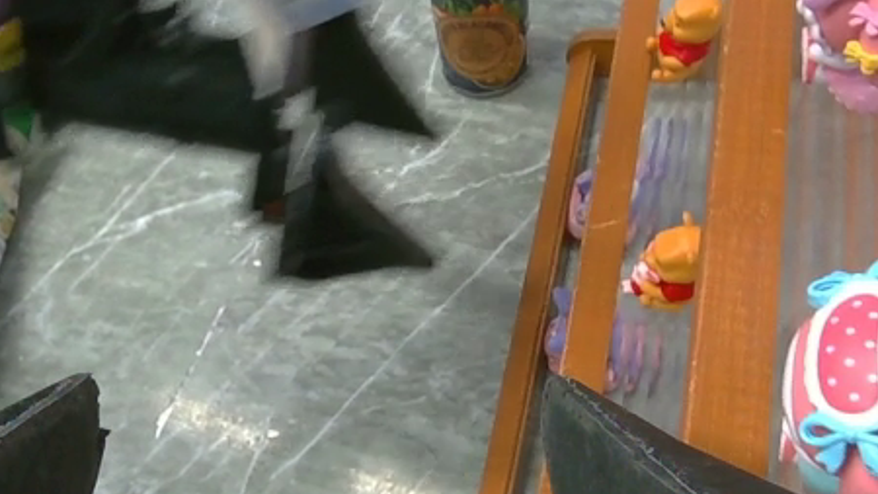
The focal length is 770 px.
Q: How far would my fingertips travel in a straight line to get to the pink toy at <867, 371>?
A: From the end effector fingertips to the pink toy at <867, 371> it is 0.104 metres.
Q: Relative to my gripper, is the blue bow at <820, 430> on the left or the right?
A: Aligning the TCP with the blue bow at <820, 430> requires a shift to the right.
